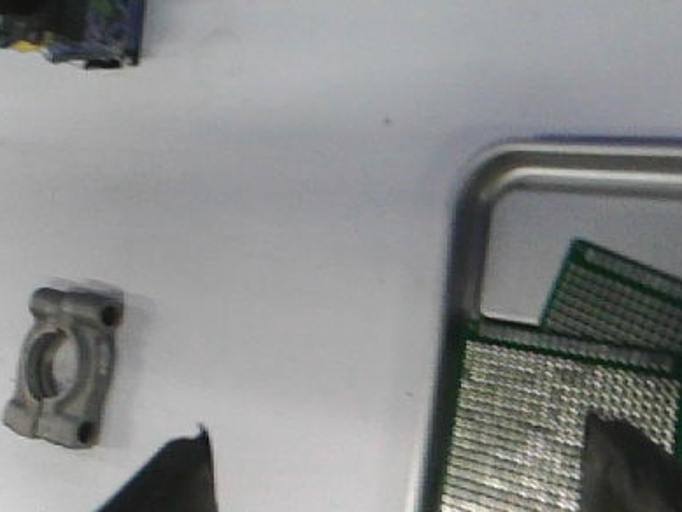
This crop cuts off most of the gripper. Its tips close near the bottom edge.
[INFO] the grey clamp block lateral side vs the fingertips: left
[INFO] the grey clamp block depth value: 29.9 cm
